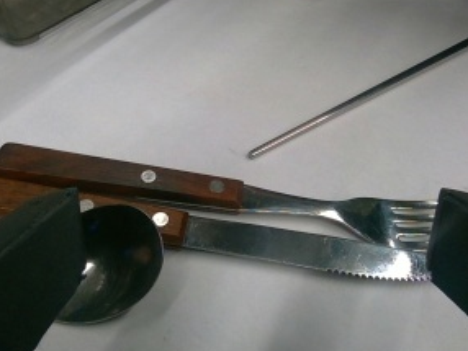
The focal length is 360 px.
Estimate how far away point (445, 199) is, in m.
0.071
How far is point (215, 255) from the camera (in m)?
0.131
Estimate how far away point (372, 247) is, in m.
0.135
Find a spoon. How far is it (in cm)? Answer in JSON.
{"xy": [121, 239], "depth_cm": 11.6}
